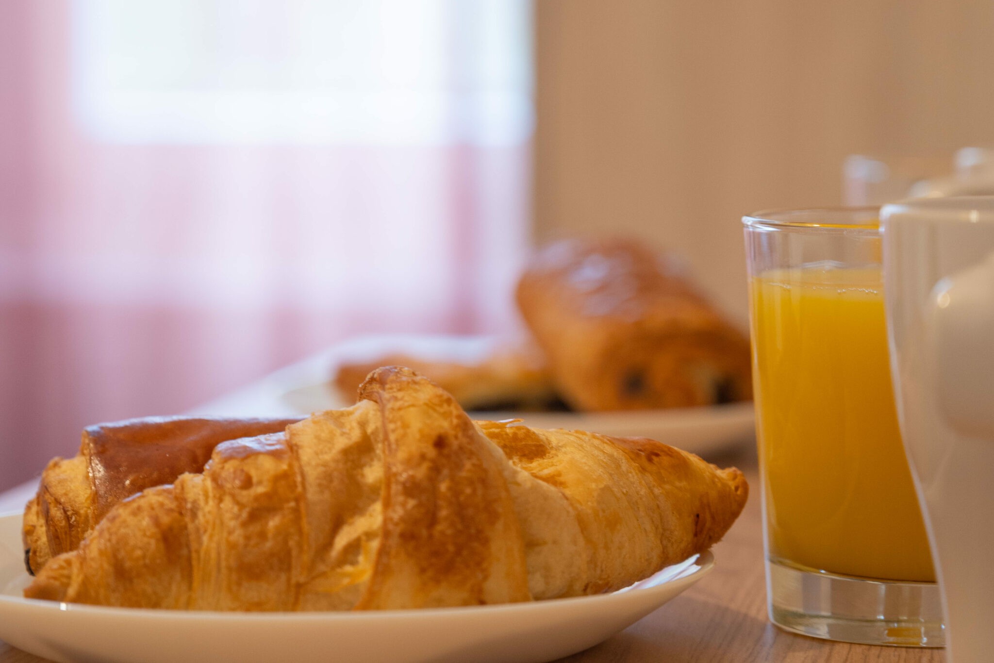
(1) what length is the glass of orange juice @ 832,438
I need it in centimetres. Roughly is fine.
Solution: Around 9 cm.
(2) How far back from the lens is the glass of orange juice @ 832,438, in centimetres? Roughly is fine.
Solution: Around 35 cm.
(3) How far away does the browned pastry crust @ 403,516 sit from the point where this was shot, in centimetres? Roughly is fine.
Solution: Around 30 cm.
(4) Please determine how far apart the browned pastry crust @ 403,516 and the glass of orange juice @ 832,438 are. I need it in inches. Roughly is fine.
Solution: Around 4 in.
